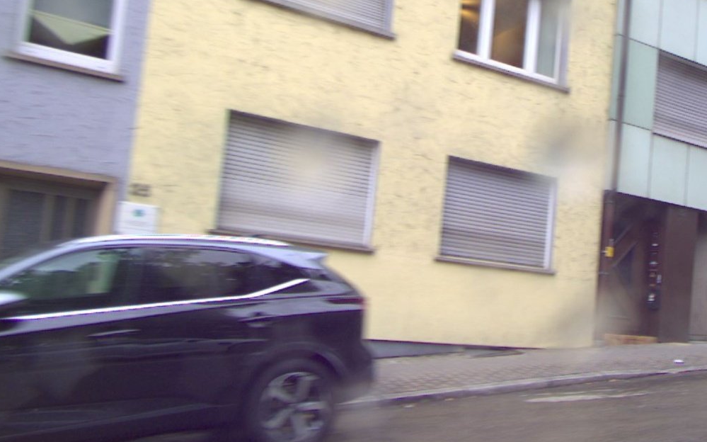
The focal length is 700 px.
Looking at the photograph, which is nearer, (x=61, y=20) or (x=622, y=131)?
(x=61, y=20)

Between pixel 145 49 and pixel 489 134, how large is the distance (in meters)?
4.63

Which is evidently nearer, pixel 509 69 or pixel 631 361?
pixel 631 361

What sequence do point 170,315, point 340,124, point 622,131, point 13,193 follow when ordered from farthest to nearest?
point 622,131, point 340,124, point 13,193, point 170,315

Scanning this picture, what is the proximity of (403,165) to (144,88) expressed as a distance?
3.27m

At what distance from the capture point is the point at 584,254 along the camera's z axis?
10.6 m

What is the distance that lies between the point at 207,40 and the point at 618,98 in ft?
20.7

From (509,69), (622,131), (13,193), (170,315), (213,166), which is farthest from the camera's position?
(622,131)

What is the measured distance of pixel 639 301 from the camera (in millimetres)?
11348

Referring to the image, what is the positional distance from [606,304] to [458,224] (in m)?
4.07

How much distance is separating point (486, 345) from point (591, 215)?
2.77 m

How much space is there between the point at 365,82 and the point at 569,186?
11.9ft

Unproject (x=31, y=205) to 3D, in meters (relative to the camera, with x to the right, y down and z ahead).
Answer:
(-3.35, -0.16, 7.93)

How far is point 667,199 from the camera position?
11.3m

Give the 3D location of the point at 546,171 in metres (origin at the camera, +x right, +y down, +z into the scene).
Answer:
(2.99, -0.73, 10.47)

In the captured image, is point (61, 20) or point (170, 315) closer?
point (170, 315)

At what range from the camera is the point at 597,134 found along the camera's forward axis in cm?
1072

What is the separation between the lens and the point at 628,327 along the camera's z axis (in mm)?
10925

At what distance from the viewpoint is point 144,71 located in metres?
8.17

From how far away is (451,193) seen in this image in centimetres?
979

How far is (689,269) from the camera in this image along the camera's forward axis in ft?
38.9

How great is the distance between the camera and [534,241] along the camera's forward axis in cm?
1034

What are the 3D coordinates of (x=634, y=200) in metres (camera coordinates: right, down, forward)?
(4.80, -0.35, 11.39)
